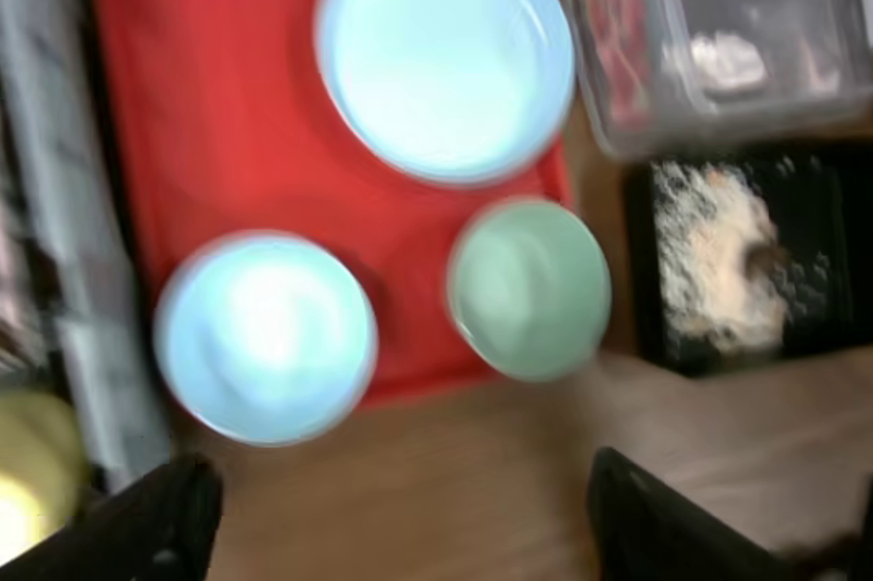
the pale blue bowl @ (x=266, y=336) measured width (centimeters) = 12.3
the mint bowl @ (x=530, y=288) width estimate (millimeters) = 114
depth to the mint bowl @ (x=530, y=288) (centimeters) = 39.0
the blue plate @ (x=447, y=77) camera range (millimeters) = 385
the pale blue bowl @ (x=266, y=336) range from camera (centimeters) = 33.8
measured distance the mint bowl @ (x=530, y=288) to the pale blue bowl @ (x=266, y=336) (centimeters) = 19.0
